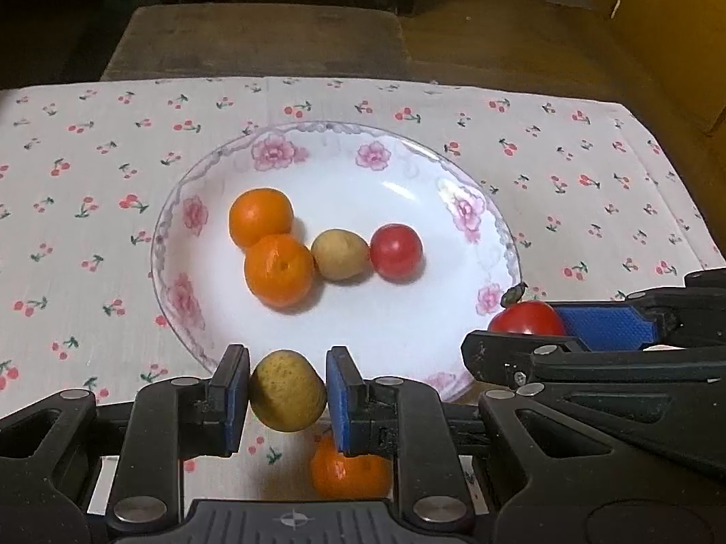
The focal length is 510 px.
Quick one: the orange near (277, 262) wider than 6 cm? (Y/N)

N.

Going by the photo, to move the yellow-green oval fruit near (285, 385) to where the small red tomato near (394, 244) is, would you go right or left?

Right.

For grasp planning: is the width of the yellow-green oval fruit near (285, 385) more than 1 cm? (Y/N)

Y.

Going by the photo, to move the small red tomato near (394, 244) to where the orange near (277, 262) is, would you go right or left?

Left.

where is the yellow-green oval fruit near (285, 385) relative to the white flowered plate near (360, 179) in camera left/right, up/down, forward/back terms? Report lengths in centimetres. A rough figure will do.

Left 4 cm / down 8 cm / back 16 cm.

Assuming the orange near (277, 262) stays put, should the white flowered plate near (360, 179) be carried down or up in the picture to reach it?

Down.

